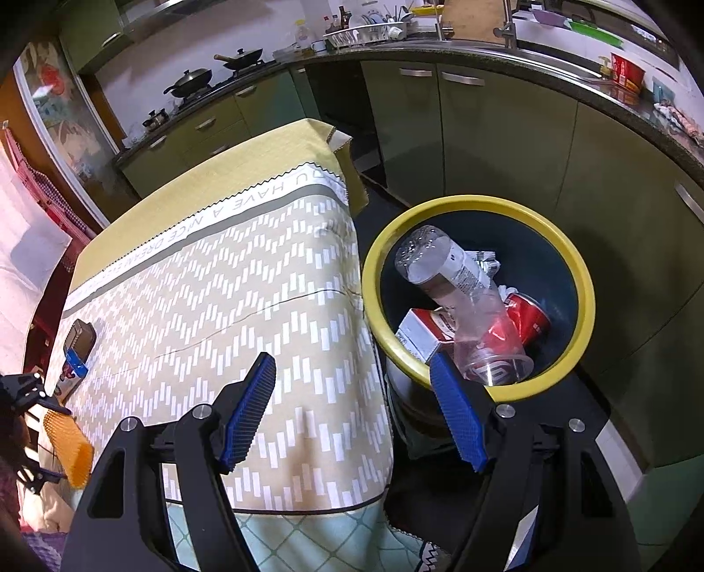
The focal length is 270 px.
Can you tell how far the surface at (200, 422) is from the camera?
Approx. 6.2 cm
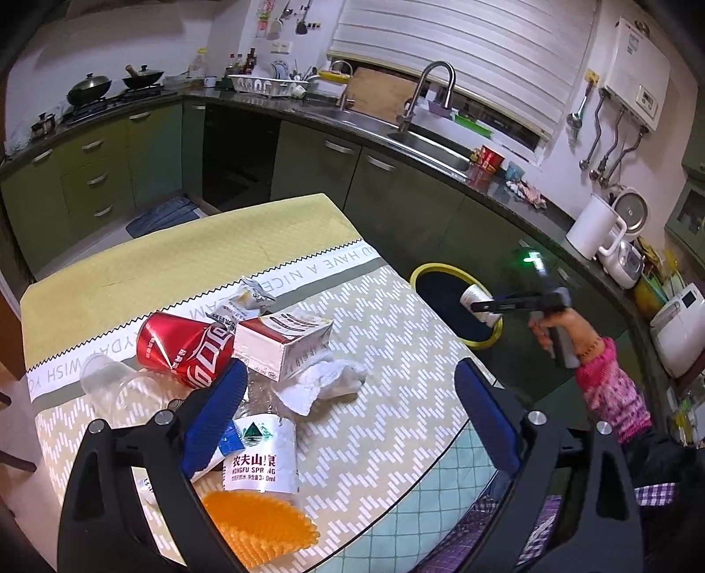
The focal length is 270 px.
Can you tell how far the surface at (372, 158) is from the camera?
Approx. 89.9 cm
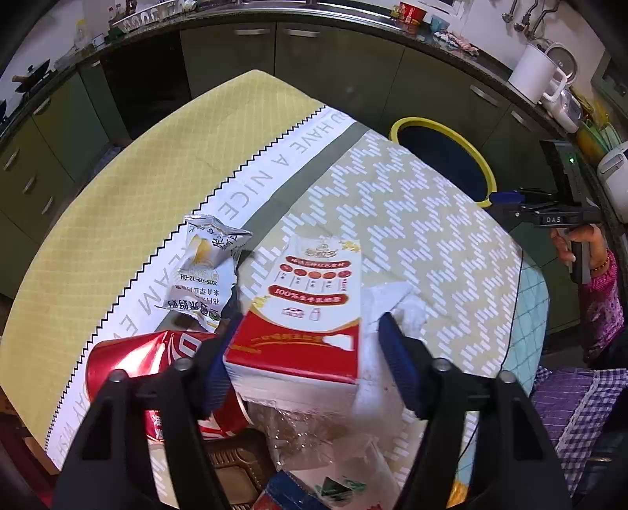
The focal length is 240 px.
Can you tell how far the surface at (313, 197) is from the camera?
Approx. 22.7 cm
